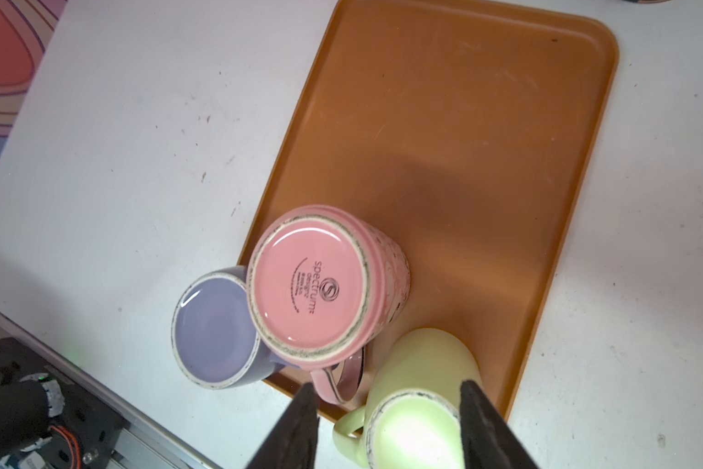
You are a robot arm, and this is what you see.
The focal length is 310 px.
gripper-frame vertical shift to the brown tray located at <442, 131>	up by 3 centimeters
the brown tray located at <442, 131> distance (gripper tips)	24 centimeters
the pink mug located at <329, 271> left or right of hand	left
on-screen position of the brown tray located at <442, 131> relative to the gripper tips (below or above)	above
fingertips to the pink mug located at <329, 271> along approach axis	8 centimeters
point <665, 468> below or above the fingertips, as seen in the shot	below
